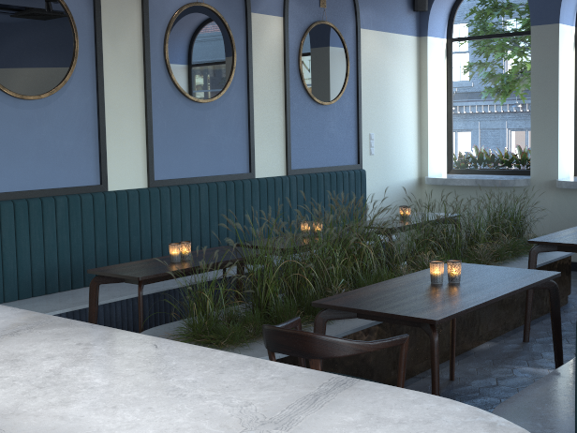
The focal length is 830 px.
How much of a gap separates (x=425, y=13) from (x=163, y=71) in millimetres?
4253

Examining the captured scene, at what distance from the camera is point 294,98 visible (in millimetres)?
8176

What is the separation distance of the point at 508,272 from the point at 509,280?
0.27 m

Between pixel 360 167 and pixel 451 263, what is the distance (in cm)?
469

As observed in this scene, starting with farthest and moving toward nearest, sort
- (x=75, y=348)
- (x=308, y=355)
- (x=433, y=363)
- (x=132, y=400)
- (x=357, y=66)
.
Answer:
(x=357, y=66), (x=433, y=363), (x=308, y=355), (x=75, y=348), (x=132, y=400)

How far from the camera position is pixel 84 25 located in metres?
6.20

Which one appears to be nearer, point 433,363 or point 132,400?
point 132,400

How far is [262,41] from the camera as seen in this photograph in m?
7.77

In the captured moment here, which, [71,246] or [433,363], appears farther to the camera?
[71,246]

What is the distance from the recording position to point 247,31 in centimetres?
757

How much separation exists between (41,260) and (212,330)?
78.3 inches

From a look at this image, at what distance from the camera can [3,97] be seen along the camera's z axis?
571 centimetres

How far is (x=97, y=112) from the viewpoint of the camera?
6326 millimetres

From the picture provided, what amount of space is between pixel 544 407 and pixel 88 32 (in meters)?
4.38

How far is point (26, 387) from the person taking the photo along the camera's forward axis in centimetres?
165

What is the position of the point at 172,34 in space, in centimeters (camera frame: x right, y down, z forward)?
(-96, -151, 687)

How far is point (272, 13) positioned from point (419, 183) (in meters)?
3.25

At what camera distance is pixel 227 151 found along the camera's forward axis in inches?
294

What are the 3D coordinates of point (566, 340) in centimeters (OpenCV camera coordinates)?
(206, 92, 616)

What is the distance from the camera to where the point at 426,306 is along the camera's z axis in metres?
3.93

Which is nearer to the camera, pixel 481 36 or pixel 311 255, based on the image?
pixel 311 255

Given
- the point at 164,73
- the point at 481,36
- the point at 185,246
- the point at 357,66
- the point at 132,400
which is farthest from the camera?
the point at 481,36

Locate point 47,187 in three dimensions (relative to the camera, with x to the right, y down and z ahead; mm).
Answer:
(-1746, -208, 6021)
